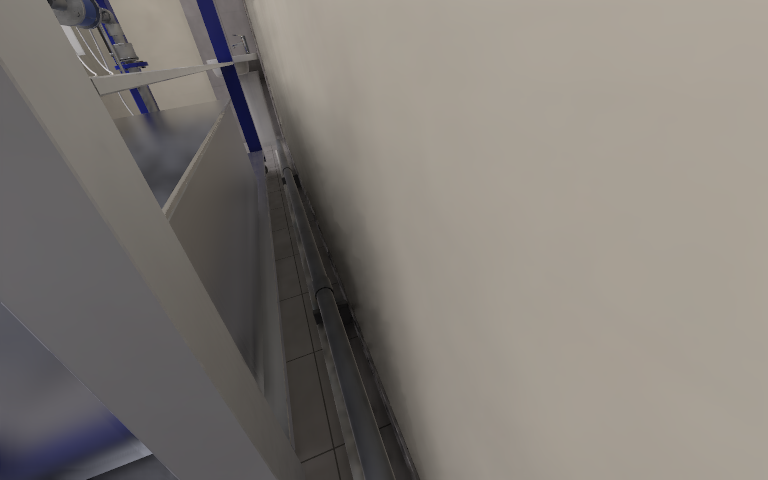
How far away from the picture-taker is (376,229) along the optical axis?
1.112 ft

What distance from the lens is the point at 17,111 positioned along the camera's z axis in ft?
0.627

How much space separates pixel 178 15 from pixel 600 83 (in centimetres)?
409.5

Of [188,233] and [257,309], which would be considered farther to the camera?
[257,309]

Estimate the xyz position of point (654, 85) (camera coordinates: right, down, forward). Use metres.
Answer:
(0.051, -0.029, 0.062)

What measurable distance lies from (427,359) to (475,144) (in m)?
0.220

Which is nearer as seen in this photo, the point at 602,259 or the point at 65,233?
the point at 602,259

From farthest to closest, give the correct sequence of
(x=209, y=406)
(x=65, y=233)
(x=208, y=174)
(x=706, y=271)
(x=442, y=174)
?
(x=208, y=174) → (x=209, y=406) → (x=65, y=233) → (x=442, y=174) → (x=706, y=271)

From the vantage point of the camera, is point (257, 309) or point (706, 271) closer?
point (706, 271)

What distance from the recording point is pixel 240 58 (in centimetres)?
283.2

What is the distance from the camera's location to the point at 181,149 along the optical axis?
70.8cm

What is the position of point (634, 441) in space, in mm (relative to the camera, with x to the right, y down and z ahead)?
(70, 57, 91)

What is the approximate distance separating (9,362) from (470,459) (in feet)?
1.930

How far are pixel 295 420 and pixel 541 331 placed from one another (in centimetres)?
86.9

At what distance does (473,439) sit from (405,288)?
12.4 cm

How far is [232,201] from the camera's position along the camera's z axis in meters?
0.928

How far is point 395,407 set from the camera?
65.9cm

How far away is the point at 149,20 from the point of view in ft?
9.763

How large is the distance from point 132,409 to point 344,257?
19.84 inches

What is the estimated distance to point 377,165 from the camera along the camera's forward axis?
0.866ft

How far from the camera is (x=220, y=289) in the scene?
0.579 m

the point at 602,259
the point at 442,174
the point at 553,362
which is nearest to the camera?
the point at 602,259

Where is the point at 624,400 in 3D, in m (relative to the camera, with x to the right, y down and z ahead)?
(0.067, 0.045, 0.091)
